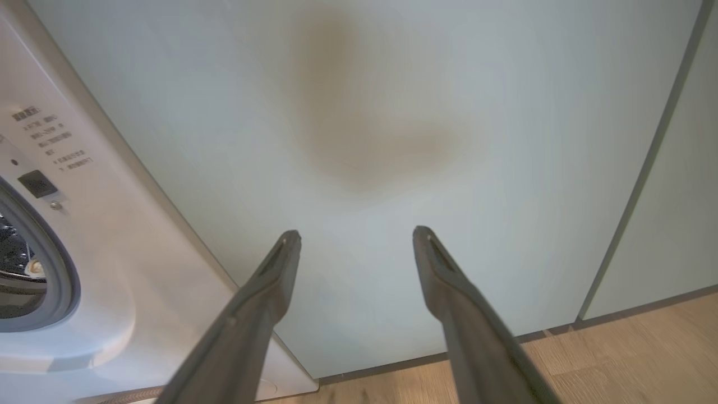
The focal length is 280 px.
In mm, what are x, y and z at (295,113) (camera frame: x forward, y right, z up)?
(187, -42, 60)

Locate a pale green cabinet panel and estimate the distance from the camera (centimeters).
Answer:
(393, 141), 20.7 centimeters

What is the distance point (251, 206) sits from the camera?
0.747 ft

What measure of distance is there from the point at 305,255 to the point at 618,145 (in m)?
0.30

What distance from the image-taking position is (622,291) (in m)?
0.38

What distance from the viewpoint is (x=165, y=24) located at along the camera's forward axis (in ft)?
0.49

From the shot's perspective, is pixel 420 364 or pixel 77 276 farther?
pixel 420 364

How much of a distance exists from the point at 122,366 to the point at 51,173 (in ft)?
1.06

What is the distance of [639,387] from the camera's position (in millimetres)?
390

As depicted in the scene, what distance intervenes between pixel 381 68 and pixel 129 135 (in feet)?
0.58

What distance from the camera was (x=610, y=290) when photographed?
369 millimetres

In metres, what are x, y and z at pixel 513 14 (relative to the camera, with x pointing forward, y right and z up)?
(0.167, 0.099, 0.118)

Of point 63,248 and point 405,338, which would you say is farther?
point 405,338

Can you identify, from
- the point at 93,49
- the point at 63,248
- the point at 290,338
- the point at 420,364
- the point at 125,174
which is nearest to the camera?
the point at 93,49

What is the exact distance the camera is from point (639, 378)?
1.308 feet

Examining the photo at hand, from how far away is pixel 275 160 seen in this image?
20.6 cm

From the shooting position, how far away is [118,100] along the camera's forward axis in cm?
16.9

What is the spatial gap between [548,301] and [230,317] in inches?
16.97
